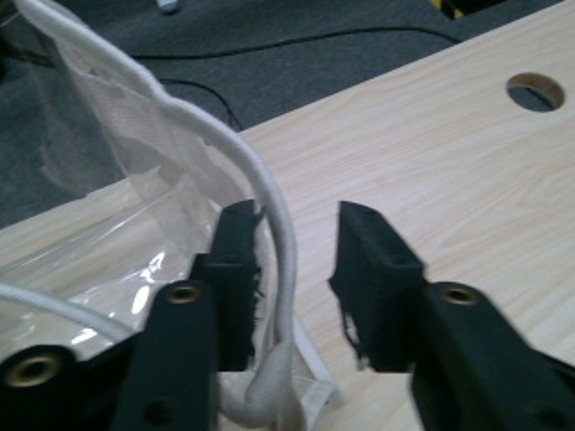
The spot at pixel (415, 153) is how far from the camera?
A: 11.9 centimeters
B: 20.1 centimeters
C: 34.0 centimeters
D: 57.6 centimeters

C: 34.0 centimeters

At what distance from the camera does the spot at pixel (6, 164) appear?
A: 16.7 centimeters
B: 113.2 centimeters
C: 59.8 centimeters
D: 31.6 centimeters

B: 113.2 centimeters

Would you say the spot at pixel (426, 40) sits under 73 centimeters away from the camera?
A: No
B: Yes

A: No

What's the length of the vector from the spot at pixel (6, 164) to the spot at pixel (426, 40)?
A: 347.6 centimeters
B: 221.5 centimeters
C: 545.4 centimeters
D: 141.1 centimeters

D: 141.1 centimeters

Give me the depth of the spot at pixel (263, 96).
A: 64.7 centimeters
B: 124.2 centimeters

B: 124.2 centimeters

Estimate the real-world distance between the spot at pixel (335, 58) and the spot at pixel (561, 284).
A: 117.9 centimeters
B: 53.7 centimeters
C: 24.5 centimeters
D: 11.1 centimeters

A: 117.9 centimeters

Depth reading at the spot at pixel (335, 58)?
A: 85.4 centimeters
B: 131.3 centimeters

B: 131.3 centimeters

